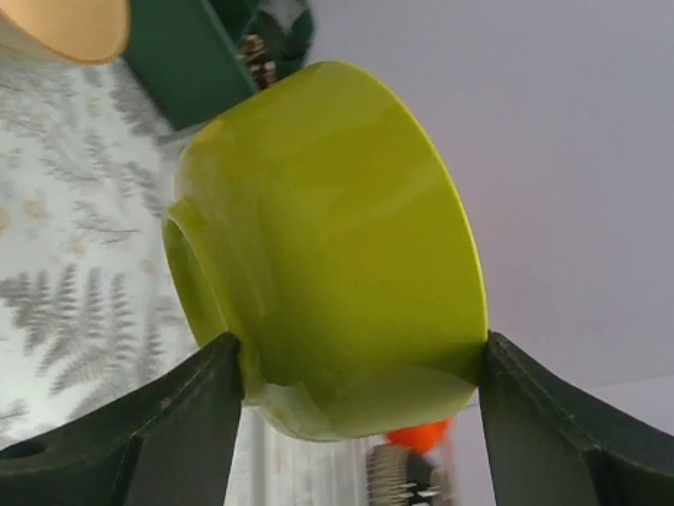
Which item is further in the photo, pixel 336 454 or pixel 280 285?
pixel 336 454

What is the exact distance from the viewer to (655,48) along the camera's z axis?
56.6 centimetres

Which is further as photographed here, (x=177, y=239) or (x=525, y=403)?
(x=177, y=239)

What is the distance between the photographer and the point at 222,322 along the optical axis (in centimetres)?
15.4

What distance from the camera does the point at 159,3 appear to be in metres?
0.388

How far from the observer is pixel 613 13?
1.831 feet

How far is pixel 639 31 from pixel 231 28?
399 millimetres

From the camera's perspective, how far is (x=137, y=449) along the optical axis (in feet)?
0.257

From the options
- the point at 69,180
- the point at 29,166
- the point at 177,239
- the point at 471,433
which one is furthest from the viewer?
the point at 471,433

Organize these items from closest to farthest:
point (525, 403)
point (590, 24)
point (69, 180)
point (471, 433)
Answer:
1. point (525, 403)
2. point (69, 180)
3. point (590, 24)
4. point (471, 433)

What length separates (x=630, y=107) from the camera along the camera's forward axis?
60.0 cm

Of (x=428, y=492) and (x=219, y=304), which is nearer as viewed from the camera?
(x=219, y=304)

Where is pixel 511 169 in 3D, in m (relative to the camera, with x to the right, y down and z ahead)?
(0.204, -0.097, 0.664)

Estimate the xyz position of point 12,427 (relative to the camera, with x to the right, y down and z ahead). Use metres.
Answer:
(-0.153, 0.083, 0.274)

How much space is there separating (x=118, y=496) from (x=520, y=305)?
29.15 inches

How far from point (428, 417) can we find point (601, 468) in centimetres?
7.5

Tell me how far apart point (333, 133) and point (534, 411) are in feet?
0.241

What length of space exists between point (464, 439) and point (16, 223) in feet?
2.245

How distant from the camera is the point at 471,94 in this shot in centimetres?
62.7

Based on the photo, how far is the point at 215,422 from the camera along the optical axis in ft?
0.381

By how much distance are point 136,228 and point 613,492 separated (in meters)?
0.372

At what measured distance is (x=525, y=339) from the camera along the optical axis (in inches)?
30.93

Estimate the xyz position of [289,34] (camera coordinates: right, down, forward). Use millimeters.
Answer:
(-46, -213, 567)
